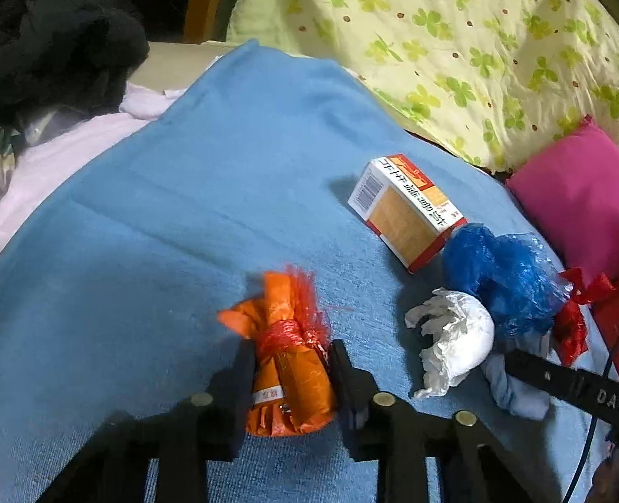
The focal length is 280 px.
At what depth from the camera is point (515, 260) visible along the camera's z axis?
0.14 metres

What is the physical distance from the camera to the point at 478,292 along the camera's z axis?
0.15 metres

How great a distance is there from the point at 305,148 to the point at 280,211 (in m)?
0.13

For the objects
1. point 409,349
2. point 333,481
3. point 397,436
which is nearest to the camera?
point 397,436

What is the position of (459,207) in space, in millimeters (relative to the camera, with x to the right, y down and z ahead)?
(194, -60, 318)

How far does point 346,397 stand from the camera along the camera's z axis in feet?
0.26

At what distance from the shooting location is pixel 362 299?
16.7cm

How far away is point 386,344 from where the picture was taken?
0.494ft

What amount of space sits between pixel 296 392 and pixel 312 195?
17.2cm

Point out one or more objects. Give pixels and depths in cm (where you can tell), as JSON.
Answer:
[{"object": "blue towel-like cloth", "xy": [145, 247], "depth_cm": 14.6}, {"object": "pale pink sheet", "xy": [41, 166]}]

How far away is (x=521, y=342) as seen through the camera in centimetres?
13.8

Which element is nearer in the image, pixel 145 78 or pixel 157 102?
pixel 157 102

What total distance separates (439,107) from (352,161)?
1.669 ft

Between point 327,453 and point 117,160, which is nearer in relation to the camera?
point 327,453

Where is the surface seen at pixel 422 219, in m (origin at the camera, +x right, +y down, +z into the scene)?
(0.078, -0.023, 0.181)

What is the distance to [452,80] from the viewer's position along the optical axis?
2.015 ft

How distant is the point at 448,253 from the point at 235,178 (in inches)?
6.75

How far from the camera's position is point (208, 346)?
0.12 meters
